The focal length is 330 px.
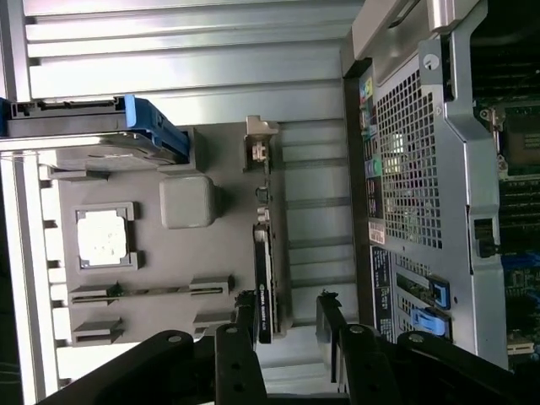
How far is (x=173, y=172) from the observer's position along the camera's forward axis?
0.977 ft

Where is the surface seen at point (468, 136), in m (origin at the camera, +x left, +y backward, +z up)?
(-0.100, -0.166, 0.035)

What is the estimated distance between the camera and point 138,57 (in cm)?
32.2

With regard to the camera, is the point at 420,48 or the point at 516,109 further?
the point at 516,109

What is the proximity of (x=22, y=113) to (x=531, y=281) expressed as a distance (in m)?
0.429

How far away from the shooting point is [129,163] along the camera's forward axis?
0.850 feet

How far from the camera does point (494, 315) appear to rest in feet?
0.544

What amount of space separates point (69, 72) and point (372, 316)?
379mm

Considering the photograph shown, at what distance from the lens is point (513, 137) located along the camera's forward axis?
314 mm

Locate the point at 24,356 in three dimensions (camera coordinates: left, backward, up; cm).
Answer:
(24.3, -32.6, -14.9)

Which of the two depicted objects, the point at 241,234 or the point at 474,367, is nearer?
the point at 474,367

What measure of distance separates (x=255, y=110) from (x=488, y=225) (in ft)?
0.745

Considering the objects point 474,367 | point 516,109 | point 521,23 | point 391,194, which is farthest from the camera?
point 516,109

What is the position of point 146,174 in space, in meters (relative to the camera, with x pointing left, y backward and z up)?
(0.118, -0.319, 0.031)

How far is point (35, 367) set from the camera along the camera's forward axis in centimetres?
32.8

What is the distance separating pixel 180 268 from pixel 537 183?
0.355 meters

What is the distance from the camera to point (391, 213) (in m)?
0.261

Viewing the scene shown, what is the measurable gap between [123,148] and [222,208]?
0.140 meters

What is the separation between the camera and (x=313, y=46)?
323 millimetres

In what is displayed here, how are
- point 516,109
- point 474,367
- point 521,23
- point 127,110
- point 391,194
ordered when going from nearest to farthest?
point 474,367 < point 127,110 < point 391,194 < point 521,23 < point 516,109

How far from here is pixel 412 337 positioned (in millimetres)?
102

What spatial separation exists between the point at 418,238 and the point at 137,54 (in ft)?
0.991
